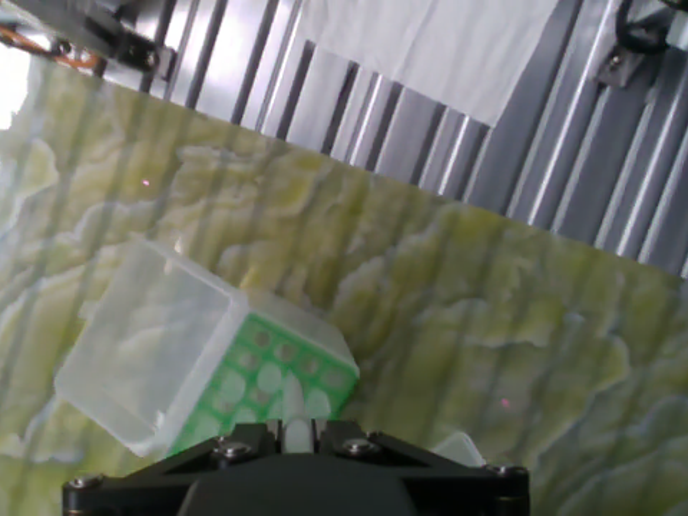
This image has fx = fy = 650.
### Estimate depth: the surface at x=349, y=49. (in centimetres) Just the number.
54.0

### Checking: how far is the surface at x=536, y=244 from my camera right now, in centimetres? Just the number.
56.1

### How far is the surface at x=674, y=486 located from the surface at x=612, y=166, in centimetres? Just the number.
28.4

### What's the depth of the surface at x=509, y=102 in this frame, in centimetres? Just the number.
55.2

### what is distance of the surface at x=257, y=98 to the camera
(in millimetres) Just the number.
539

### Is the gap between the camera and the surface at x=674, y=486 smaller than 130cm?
Yes

